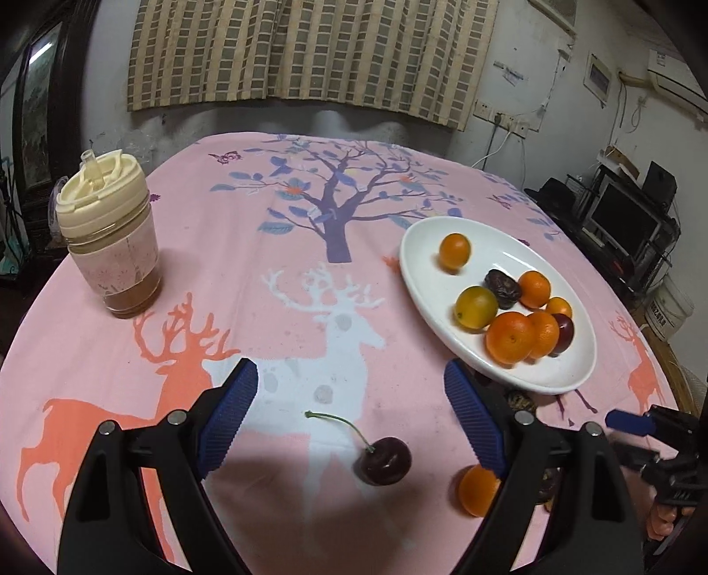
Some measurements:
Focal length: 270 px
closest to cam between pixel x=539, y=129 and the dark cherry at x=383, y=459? The dark cherry at x=383, y=459.
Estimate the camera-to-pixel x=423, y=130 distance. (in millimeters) 998 mm.
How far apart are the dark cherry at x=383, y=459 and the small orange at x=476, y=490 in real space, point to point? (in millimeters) 59 mm.
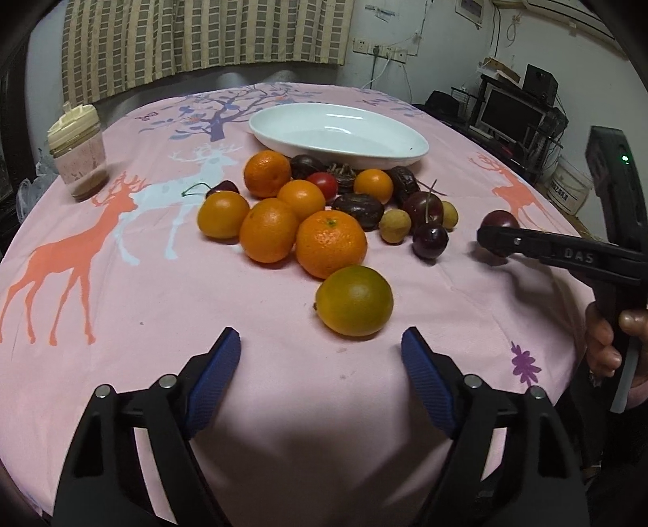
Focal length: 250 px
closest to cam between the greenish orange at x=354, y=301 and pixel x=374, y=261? The greenish orange at x=354, y=301.
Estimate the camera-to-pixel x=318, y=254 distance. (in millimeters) 143 mm.
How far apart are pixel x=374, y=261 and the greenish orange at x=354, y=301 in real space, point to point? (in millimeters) 65 mm.
